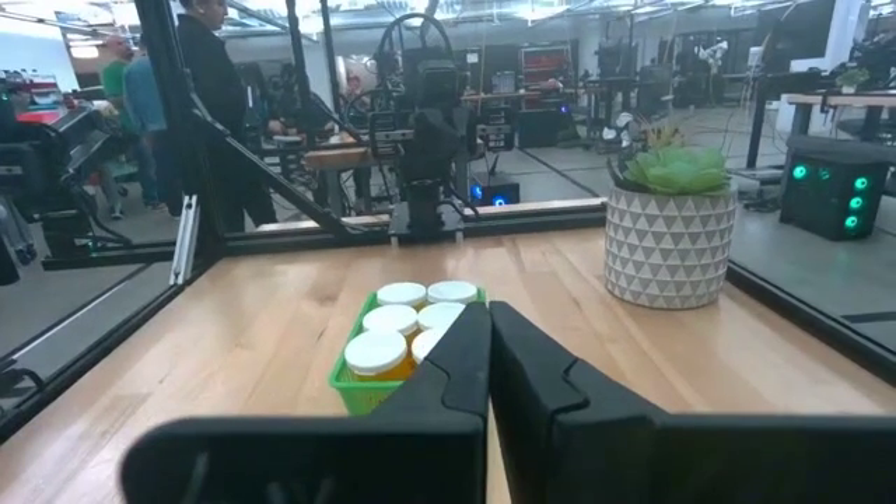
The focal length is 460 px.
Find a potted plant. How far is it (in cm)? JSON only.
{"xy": [674, 198], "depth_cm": 45.3}
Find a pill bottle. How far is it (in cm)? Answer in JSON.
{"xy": [452, 291], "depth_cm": 41.3}
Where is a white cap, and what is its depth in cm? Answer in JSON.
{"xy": [378, 347], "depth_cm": 33.3}
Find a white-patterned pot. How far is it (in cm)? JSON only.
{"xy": [667, 230], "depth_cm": 46.3}
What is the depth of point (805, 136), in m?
3.190
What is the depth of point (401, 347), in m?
0.333
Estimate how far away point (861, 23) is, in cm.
307.5
